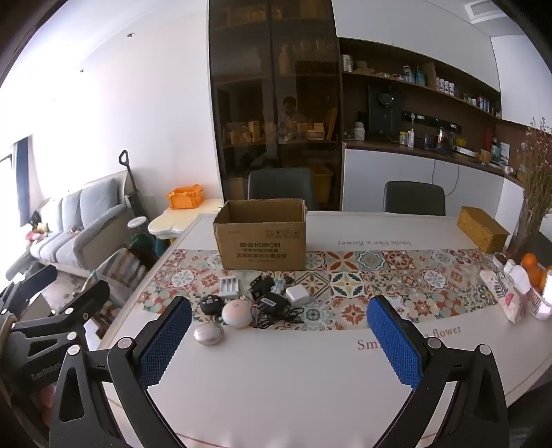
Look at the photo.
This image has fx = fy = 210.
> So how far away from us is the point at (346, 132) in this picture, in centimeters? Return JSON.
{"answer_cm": 135.8}
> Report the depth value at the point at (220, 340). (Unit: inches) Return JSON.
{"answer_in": 15.3}
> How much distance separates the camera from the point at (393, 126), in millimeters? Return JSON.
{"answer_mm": 1302}
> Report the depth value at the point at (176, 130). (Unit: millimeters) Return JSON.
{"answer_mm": 1576}
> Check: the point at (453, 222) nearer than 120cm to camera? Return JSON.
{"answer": true}
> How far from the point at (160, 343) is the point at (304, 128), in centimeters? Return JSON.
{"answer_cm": 148.3}
